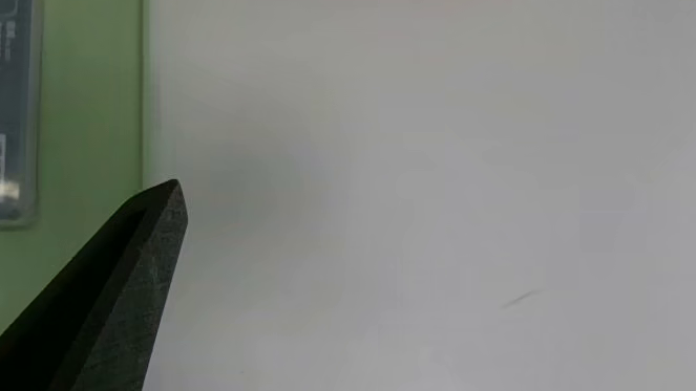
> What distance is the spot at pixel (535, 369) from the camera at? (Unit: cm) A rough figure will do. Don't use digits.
Thirty-seven centimetres.
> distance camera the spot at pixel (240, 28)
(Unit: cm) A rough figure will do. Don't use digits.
Thirty-nine centimetres.
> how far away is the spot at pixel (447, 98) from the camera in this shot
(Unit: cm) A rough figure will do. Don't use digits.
Thirty-nine centimetres.
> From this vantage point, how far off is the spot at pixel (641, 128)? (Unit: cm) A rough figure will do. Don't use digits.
Forty centimetres.
